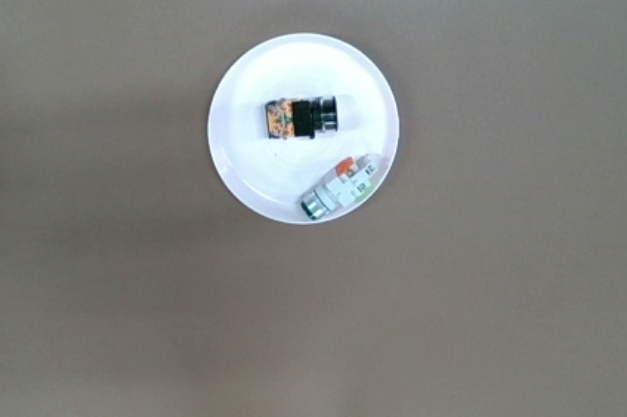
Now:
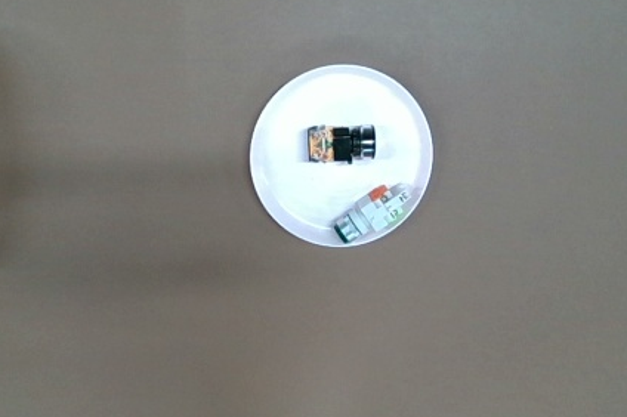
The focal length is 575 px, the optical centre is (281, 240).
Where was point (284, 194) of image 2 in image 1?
[248, 172]
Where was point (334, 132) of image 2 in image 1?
[293, 106]
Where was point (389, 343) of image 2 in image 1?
[367, 316]
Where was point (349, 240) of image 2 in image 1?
[317, 216]
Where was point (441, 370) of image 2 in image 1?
[422, 339]
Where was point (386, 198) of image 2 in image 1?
[352, 172]
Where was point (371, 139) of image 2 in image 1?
[333, 112]
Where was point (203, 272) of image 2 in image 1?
[173, 256]
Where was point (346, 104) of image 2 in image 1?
[305, 74]
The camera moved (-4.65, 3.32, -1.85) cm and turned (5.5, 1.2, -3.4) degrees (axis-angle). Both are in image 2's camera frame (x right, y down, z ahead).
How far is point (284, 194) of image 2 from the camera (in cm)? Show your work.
Match in image 1: (248, 172)
Lens distortion: small
With the camera's turn undone = (248, 172) rotated by (-5.5, -1.2, 3.4) degrees = (239, 225)
Disparity in x = 239 − 284 = -45 px
Pixels from centre = 239 − 281 = -42 px
Depth = (focal length × move right − pixels from centre × move ahead) / disparity = (575 × (-4.65) − (-42) × (-1.85)) / (-45) = (-2673.75 − 77.7) / (-45) = -2751.45 / (-45) = 61.1 cm
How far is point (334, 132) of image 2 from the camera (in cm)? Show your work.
Match in image 1: (293, 106)
Lens distortion: small
With the camera's turn undone = (293, 106) rotated by (-5.5, -1.2, 3.4) degrees = (287, 164)
Disparity in x = 287 − 334 = -47 px
Pixels from centre = 287 − 281 = 6 px
Depth = (focal length × move right − pixels from centre × move ahead) / disparity = (575 × (-4.65) − 6 × (-1.85)) / (-47) = (-2673.75 − (-11.1)) / (-47) = -2662.65 / (-47) = 56.7 cm
